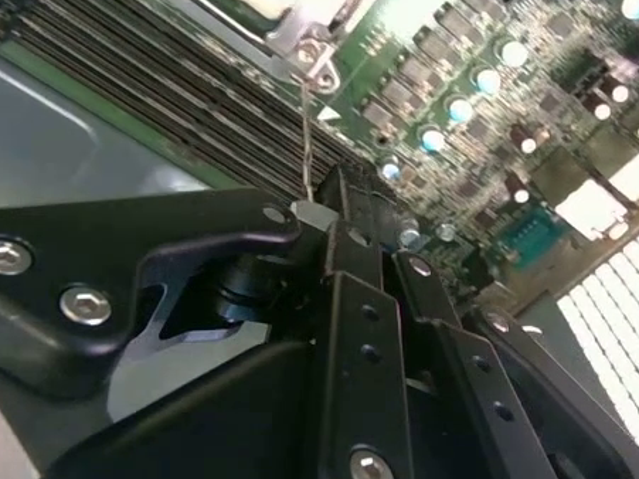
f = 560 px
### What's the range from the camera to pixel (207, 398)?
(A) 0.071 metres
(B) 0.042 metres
A

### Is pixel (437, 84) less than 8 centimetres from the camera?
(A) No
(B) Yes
A

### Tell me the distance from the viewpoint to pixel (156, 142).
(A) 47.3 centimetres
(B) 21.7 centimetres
B

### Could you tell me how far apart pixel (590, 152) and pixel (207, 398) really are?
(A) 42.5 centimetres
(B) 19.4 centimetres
B

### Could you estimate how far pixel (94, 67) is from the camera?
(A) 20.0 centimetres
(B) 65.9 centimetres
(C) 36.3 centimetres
A

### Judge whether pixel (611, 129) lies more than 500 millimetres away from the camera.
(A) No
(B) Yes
A

